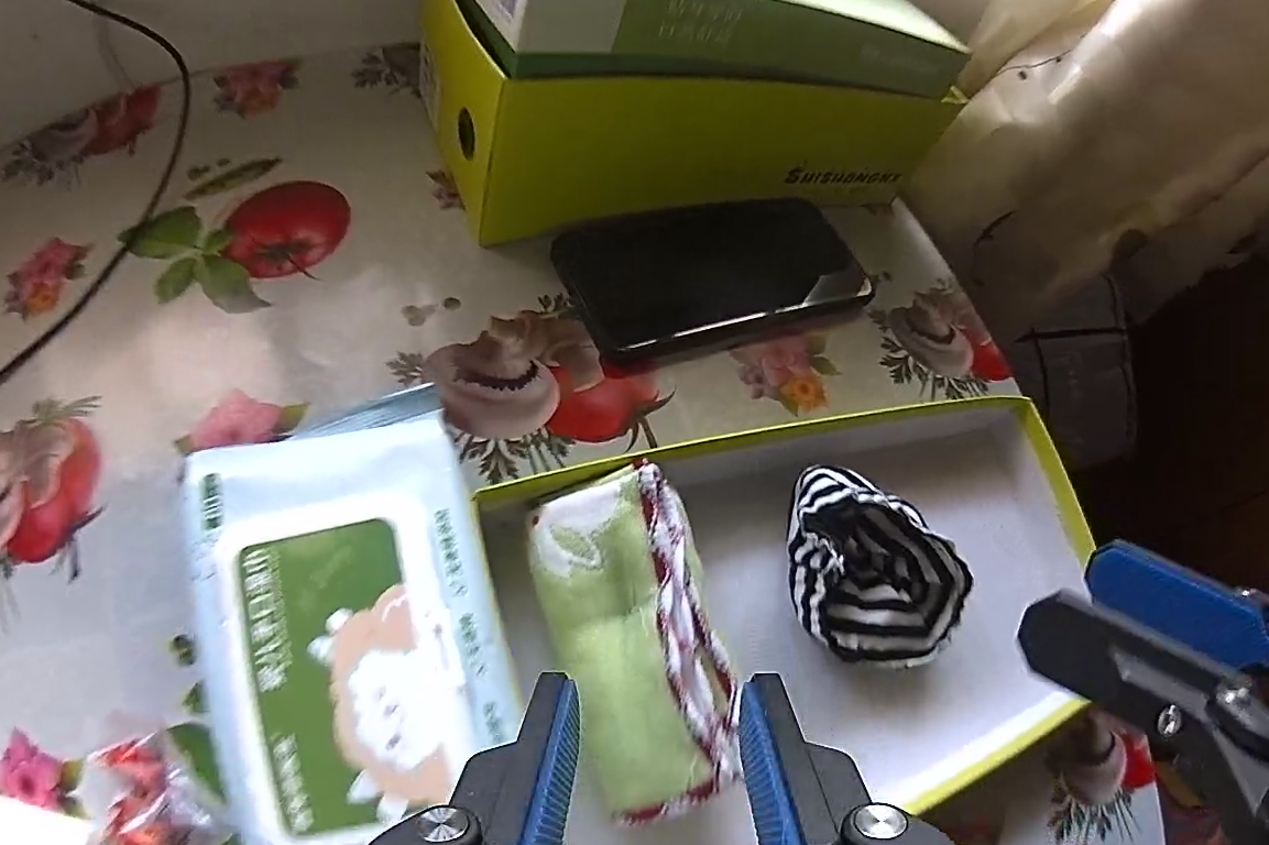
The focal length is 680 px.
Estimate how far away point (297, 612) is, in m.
0.159
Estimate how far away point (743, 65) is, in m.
0.239
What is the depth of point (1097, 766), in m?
0.288
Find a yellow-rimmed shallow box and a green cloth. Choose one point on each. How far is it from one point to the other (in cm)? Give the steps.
Yellow-rimmed shallow box: at (977, 467), depth ≈ 32.3 cm
Green cloth: at (592, 571), depth ≈ 21.7 cm
Difference across the image ≈ 19.4 cm
Depth difference = 32.3 - 21.7 = 10.6 cm
Straight-line distance = sqrt(difference across the image^2 + depth difference^2) = sqrt(19.4^2 + 10.6^2) = 22.1 cm
